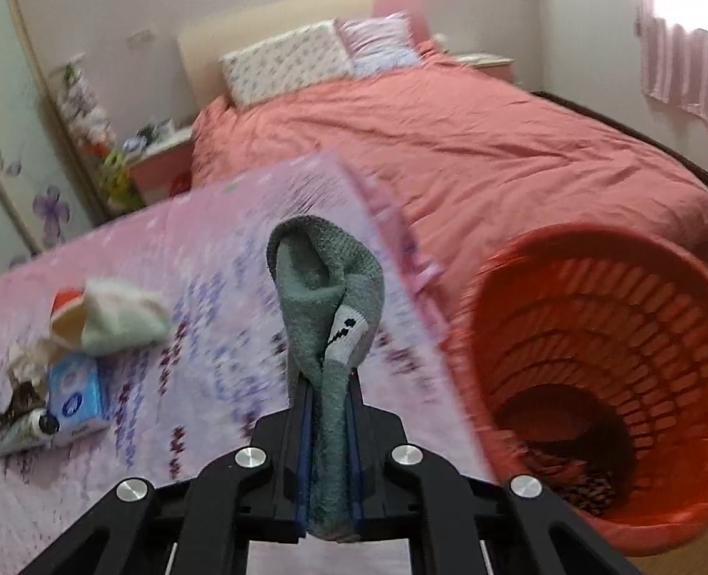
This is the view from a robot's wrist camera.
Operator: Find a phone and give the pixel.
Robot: No phone in this image
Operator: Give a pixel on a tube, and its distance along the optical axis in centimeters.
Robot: (x=23, y=431), 18.8 cm
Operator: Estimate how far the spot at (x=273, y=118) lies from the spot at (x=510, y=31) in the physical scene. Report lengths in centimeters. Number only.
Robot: 193.3
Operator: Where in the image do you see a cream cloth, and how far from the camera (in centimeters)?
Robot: (x=120, y=317), 24.8 cm
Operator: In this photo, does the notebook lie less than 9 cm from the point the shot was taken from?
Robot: Notebook not found
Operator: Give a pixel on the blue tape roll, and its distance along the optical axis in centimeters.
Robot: Can't see any blue tape roll
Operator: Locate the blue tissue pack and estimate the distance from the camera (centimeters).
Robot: (x=77, y=393), 21.8 cm
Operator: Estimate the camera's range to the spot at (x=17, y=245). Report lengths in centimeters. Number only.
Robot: 117.8
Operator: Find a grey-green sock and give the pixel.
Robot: (x=330, y=330)
